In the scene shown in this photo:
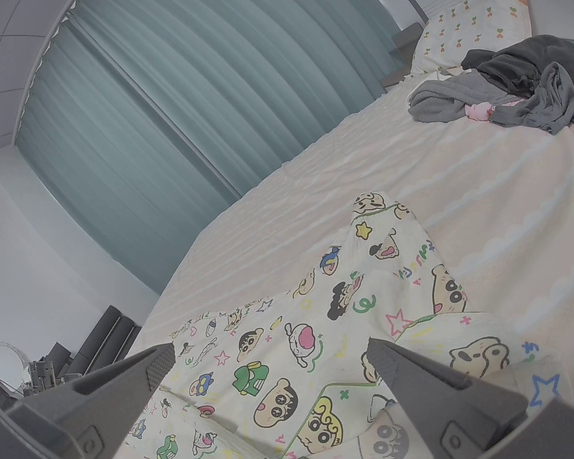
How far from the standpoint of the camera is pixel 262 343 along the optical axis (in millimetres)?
236

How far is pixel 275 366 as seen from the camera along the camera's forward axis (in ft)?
0.647

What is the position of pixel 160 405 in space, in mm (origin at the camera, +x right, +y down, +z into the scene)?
(-212, 300, 235)

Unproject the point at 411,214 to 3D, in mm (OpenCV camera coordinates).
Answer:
(155, -20, 236)

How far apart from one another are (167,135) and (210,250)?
105.9 centimetres

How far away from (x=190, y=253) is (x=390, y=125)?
1.107m

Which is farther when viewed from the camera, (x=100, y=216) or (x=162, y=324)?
(x=100, y=216)

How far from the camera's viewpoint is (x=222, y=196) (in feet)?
4.938

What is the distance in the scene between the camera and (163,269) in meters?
1.892

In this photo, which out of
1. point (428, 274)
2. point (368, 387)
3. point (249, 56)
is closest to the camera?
point (368, 387)

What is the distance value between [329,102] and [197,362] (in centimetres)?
146.8

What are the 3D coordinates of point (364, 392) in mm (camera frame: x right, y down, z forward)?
(61, 119, 122)

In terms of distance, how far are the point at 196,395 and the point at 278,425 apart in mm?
161

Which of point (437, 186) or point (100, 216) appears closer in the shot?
point (437, 186)

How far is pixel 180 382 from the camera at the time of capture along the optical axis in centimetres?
26.2

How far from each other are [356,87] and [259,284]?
141.0 cm

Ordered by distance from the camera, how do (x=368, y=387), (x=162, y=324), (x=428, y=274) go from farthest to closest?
1. (x=162, y=324)
2. (x=428, y=274)
3. (x=368, y=387)

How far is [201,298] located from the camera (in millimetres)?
494

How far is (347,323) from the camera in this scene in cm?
16.5

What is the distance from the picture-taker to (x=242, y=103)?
1207mm

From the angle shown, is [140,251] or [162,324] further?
[140,251]

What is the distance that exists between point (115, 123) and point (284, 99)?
1312mm

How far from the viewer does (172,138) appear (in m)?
1.292
